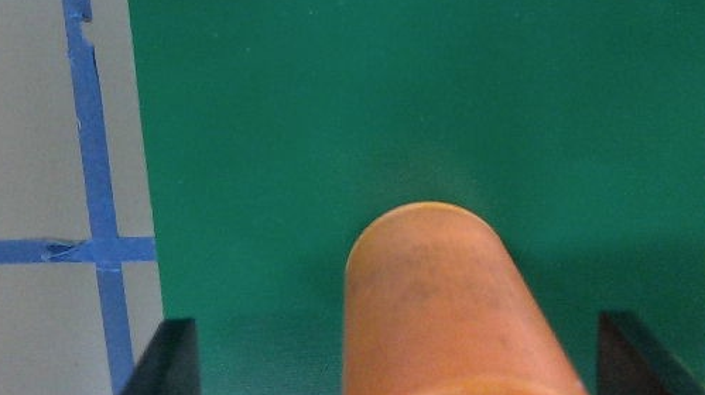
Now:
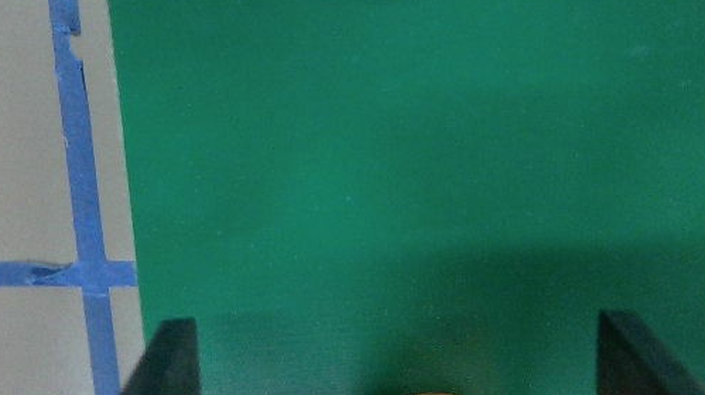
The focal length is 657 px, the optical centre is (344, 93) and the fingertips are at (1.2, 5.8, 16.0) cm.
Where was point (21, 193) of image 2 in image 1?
[36, 175]
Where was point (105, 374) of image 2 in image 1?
[118, 346]
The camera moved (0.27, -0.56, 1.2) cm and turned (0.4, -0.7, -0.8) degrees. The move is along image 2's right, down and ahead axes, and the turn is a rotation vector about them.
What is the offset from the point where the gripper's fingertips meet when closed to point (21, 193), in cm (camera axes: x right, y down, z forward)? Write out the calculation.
Match in image 1: (36, 175)
Lens distortion: small
Without the rotation = (36, 175) rotated by (-0.4, 0.7, 0.8) degrees = (44, 175)
Shift in x = 44 - 21 = 23 px
Pixels from centre = 44 - 344 = -300 px
Depth = (focal length × move right - pixels from centre × move ahead) / shift = (657 × 0.27 - (-300) × 1.2) / 23 = (177.39 - (-360)) / 23 = 537.39 / 23 = 23.4 cm
Right of the camera = (x - centre x) × depth / focal length = (21 - 344) × 23.4 / 657 = -11.5 cm
Down from the camera = (y - centre y) × depth / focal length = (193 - 93) × 23.4 / 657 = 3.6 cm
Offset = (right, down, depth) - fingertips = (-11.5, 3.6, 23.4) - (1.2, 5.8, 16.0) = (-12.7, -2.2, 7.4) cm
Between the fingers? no
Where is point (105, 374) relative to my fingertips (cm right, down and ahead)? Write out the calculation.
Match in image 1: (118, 346)
Lens distortion: small
Without the rotation = (118, 346) rotated by (-0.4, 0.7, 0.8) degrees = (123, 347)
Shift in y = 347 - 374 = -27 px
Pixels from centre = 347 - 93 = 254 px
Depth = (focal length × move down - pixels from centre × move ahead) / shift = (657 × (-0.56) - 254 × 1.2) / (-27) = (-367.92 - 304.8) / (-27) = -672.72 / (-27) = 24.9 cm
Right of the camera = (x - centre x) × depth / focal length = (105 - 344) × 24.9 / 657 = -9.1 cm
Down from the camera = (y - centre y) × depth / focal length = (374 - 93) × 24.9 / 657 = 10.6 cm
Offset = (right, down, depth) - fingertips = (-9.1, 10.6, 24.9) - (1.2, 5.8, 16.0) = (-10.3, 4.8, 8.9) cm
Between the fingers? no
